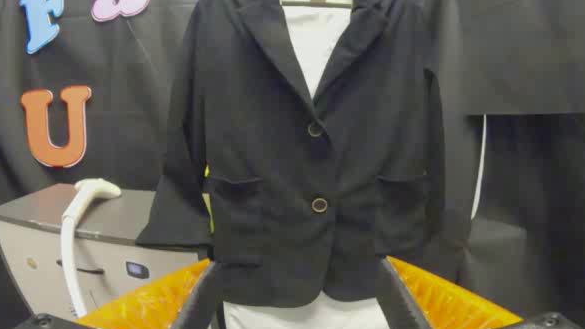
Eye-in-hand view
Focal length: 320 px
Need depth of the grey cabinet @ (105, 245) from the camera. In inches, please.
18.5 in

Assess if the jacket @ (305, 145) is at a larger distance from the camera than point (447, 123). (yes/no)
no

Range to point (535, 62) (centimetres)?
61.5 cm

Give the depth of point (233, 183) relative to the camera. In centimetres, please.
46.0 cm

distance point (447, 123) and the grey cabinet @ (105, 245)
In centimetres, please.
99.8 cm

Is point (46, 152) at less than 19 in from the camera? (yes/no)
no

